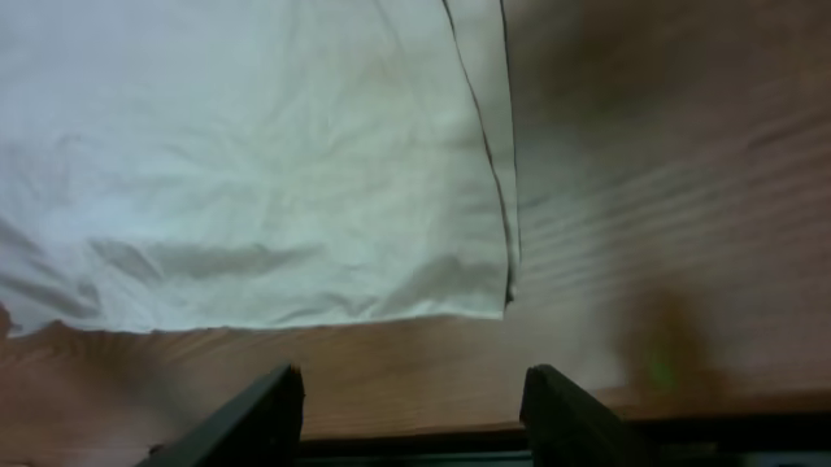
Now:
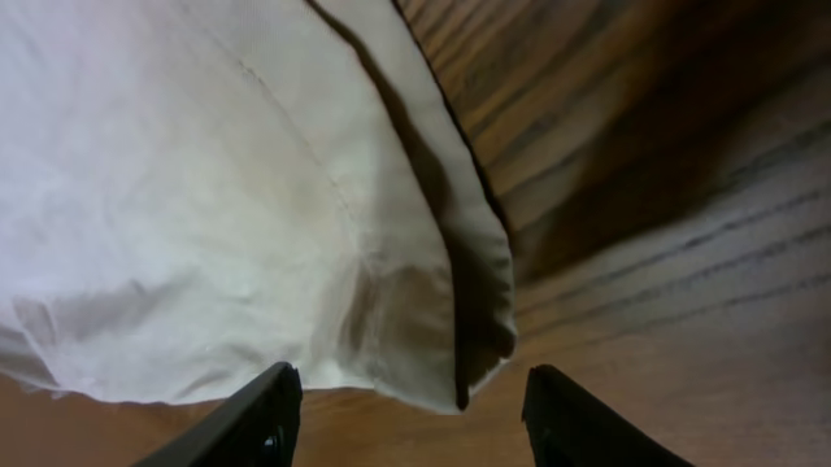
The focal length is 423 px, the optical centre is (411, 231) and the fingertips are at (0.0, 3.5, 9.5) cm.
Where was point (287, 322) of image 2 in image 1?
[378, 283]
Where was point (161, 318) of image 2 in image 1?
[283, 271]
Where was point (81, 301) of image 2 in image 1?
[190, 251]
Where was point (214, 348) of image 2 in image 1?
[313, 294]
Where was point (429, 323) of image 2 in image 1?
[493, 284]
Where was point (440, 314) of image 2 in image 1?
[500, 281]
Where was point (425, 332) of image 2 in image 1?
[491, 287]
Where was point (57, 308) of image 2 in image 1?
[157, 252]
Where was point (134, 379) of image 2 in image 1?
[242, 308]
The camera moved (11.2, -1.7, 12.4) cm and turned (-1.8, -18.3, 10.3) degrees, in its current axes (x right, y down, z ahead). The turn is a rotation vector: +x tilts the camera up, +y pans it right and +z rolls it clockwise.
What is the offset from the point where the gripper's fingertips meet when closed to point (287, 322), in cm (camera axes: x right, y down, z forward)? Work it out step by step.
Same point in image 1: (378, 283)
Lens distortion: small
With the camera's turn undone = (378, 283) rotated by (1.8, 18.3, -10.3) degrees = (523, 264)
Parallax in x = 523 - 287 = 236 px
Pixels from centre = 523 - 411 = 112 px
Depth = (focal length * move right - pixels from centre * move ahead) / parallax = (423 * 11.2 - 112 * 12.4) / 236 = (4737.6 - 1388.8) / 236 = 3348.8 / 236 = 14.2 cm
Right of the camera = (x - centre x) * depth / focal length = (287 - 411) * 14.2 / 423 = -4.2 cm
Down from the camera = (y - centre y) * depth / focal length = (322 - 231) * 14.2 / 423 = 3.1 cm
From the fingertips = (right, down, depth) - fingertips = (-4.2, 3.1, 14.2) - (0.0, 3.5, 9.5) = (-4.2, -0.4, 4.7) cm
Between the fingers? no
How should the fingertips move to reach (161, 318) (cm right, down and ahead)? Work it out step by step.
Same point in image 1: (283, 271)
Lens distortion: small
With the camera's turn undone = (283, 271) rotated by (1.8, 18.3, -10.3) degrees = (429, 266)
Parallax in x = 429 - 161 = 268 px
Pixels from centre = 429 - 411 = 18 px
Depth = (focal length * move right - pixels from centre * move ahead) / parallax = (423 * 11.2 - 18 * 12.4) / 268 = (4737.6 - 223.2) / 268 = 4514.4 / 268 = 16.8 cm
Right of the camera = (x - centre x) * depth / focal length = (161 - 411) * 16.8 / 423 = -9.9 cm
Down from the camera = (y - centre y) * depth / focal length = (318 - 231) * 16.8 / 423 = 3.5 cm
From the fingertips = (right, down, depth) - fingertips = (-9.9, 3.5, 16.8) - (0.0, 3.5, 9.5) = (-9.9, 0.0, 7.3) cm
Between the fingers? no
